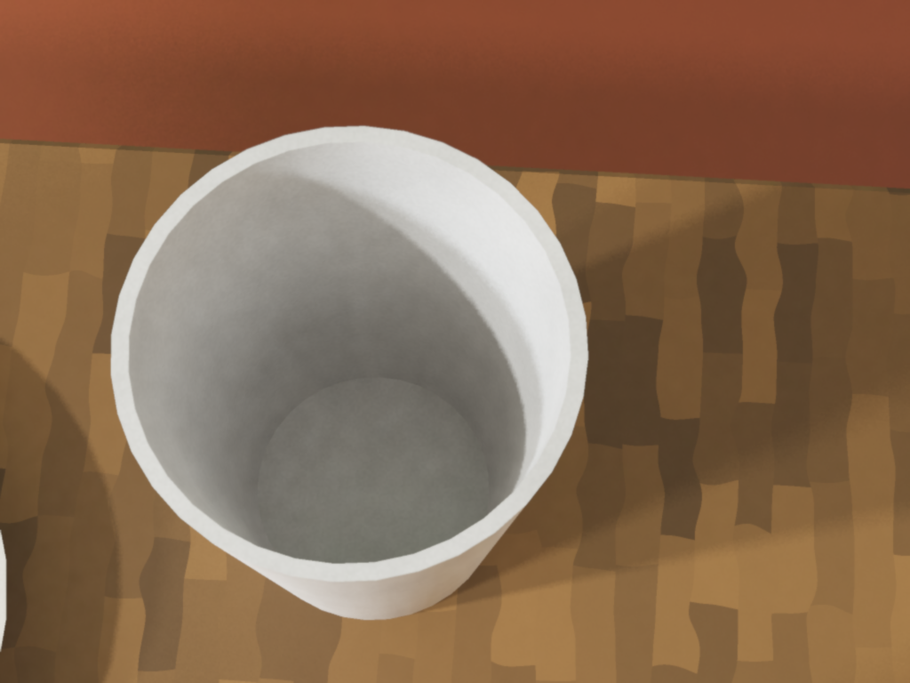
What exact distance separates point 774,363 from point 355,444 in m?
0.098

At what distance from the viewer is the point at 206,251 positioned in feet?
1.202

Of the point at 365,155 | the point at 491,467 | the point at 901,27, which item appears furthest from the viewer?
the point at 901,27

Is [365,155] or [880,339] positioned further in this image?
[880,339]

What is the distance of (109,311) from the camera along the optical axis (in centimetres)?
46.1

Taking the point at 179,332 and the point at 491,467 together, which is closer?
the point at 179,332

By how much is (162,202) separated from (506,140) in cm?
72.8

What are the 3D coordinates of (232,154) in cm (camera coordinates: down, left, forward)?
(-4.5, 5.3, 47.4)

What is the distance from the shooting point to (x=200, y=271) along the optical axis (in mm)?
369

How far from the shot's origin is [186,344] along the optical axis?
377 millimetres

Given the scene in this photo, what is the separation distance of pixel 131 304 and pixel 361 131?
0.051m

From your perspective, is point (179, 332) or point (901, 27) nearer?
point (179, 332)

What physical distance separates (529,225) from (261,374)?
0.094 m

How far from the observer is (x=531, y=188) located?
47.0 centimetres

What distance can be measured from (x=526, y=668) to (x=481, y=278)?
0.098 m

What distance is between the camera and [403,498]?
1.454 ft

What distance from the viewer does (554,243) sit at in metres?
0.349

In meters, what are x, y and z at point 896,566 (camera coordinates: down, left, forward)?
(0.050, -0.098, 0.443)

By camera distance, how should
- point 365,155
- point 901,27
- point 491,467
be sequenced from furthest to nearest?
point 901,27
point 491,467
point 365,155

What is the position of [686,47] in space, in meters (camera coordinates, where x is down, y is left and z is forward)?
(-0.178, -0.140, 1.204)

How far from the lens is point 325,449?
0.447 metres

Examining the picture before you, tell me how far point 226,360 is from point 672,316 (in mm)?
113

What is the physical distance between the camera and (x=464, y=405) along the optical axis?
1.451 feet
